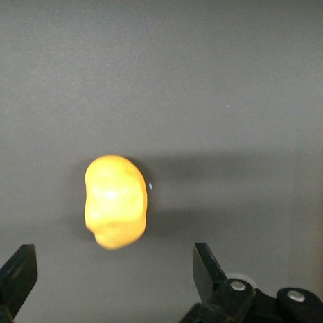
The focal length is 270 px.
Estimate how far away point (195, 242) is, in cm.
30.8
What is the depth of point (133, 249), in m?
0.309
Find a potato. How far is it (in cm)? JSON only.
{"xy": [115, 211], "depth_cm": 25.3}
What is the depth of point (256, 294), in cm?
10.3
